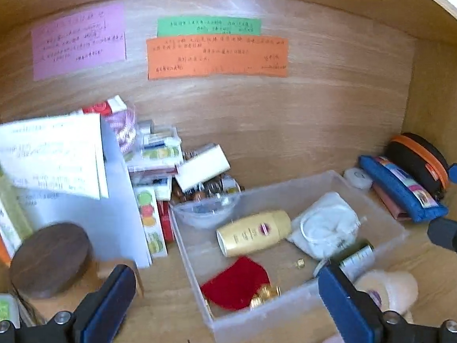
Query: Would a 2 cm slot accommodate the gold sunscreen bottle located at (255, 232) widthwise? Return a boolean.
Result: false
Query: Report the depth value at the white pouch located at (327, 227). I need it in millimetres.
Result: 304
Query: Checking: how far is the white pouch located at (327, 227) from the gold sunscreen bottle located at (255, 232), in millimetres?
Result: 98
